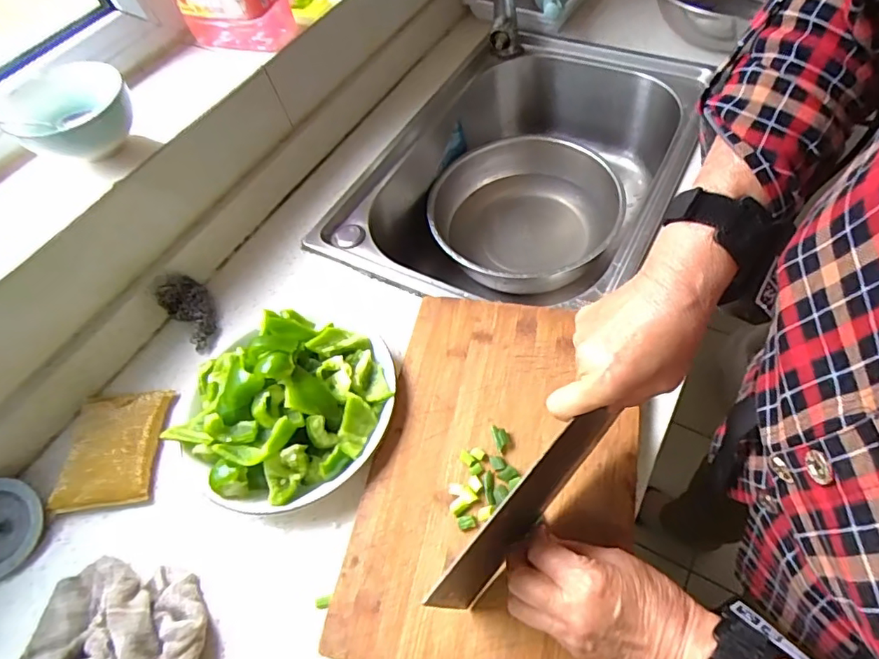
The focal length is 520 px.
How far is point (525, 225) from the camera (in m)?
0.757
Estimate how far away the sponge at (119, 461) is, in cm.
49.9
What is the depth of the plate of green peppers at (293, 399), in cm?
46.6
